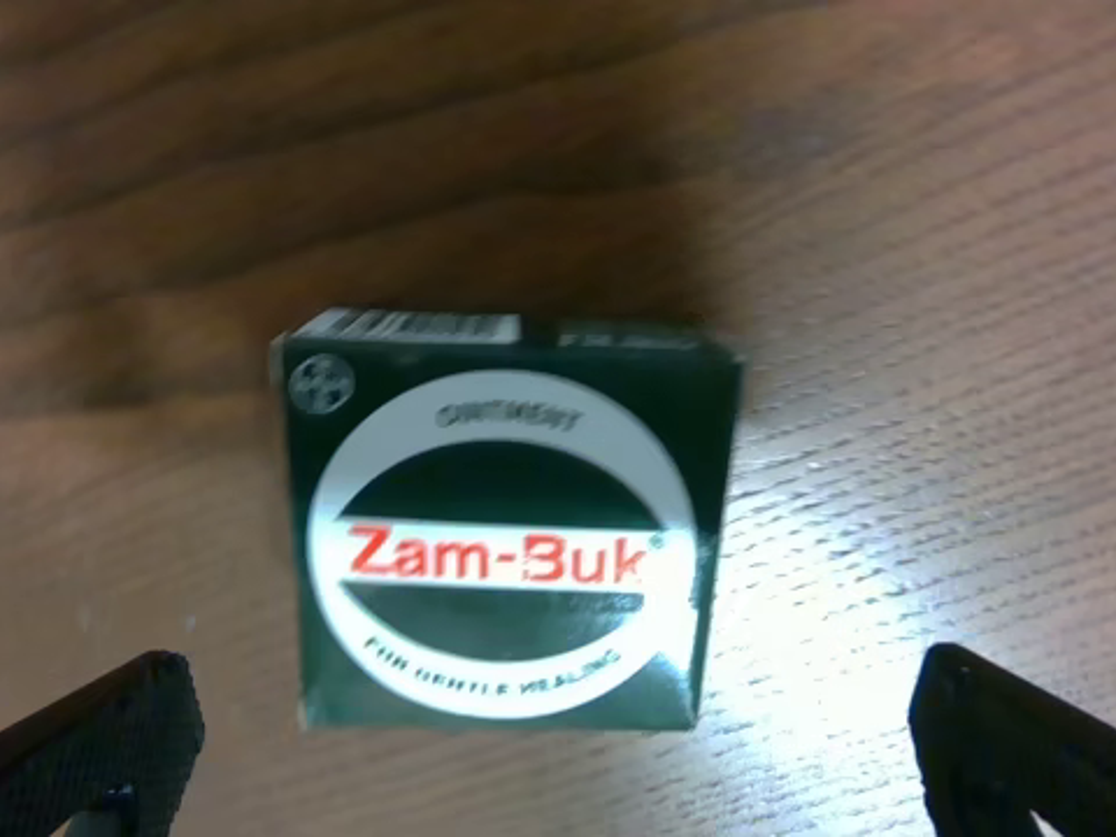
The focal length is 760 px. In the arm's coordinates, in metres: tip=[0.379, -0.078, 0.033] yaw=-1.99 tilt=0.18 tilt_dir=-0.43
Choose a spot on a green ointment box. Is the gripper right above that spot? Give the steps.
Green ointment box: at (512, 442)
Going straight down, the gripper lands at: (527, 616)
Offset right in the image ~ -0.002 m
Offset up in the image ~ 0.026 m
Image right, in the arm's axes = (cos(yaw), sin(yaw)) = (cos(-1.99), sin(-1.99)) = (-0.407, -0.913)
Image up, in the arm's axes = (-sin(yaw), cos(yaw)) = (0.913, -0.407)
Move = offset right * image right + offset up * image up = -0.002 * (-0.407, -0.913) + 0.026 * (0.913, -0.407) = (0.025, -0.009) m
New position = tip + move = (0.379, -0.078) + (0.025, -0.009) = (0.404, -0.087) m
Distance to move = sqrt(0.025**2 + (-0.009)**2) = 0.027 m
Lined up (within 0.02 m)? 0.027 >= 0.02, so no
